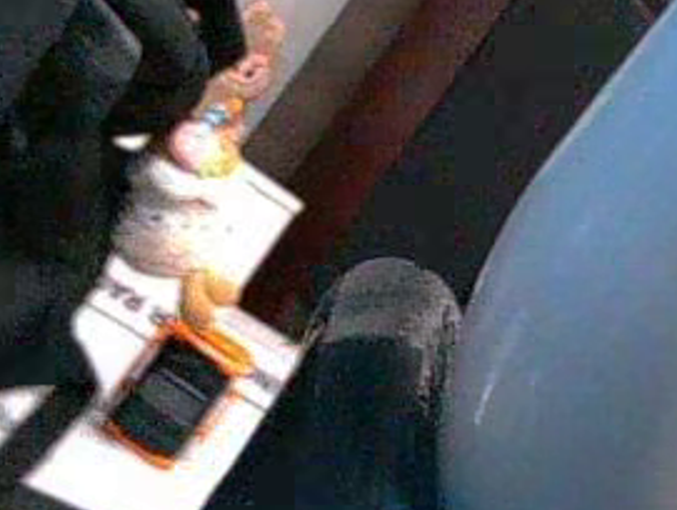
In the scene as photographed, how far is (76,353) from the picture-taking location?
578 millimetres

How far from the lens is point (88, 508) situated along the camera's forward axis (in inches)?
22.66

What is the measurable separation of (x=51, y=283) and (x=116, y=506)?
145mm

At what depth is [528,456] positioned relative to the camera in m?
0.061

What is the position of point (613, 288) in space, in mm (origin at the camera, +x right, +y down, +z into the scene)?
(16, 2, 57)

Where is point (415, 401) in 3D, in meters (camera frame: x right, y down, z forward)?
(0.005, 0.009, 0.066)

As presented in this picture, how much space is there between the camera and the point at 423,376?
6.8 cm

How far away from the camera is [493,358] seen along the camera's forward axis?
62mm

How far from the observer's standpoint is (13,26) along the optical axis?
0.427 m

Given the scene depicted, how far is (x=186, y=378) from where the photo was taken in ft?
2.373

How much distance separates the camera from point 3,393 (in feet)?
1.884

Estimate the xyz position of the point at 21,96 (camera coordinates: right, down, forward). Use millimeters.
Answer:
(-135, -69, 449)

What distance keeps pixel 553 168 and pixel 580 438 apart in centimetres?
1.7

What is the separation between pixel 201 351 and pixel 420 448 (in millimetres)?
674

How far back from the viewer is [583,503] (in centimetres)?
6.0
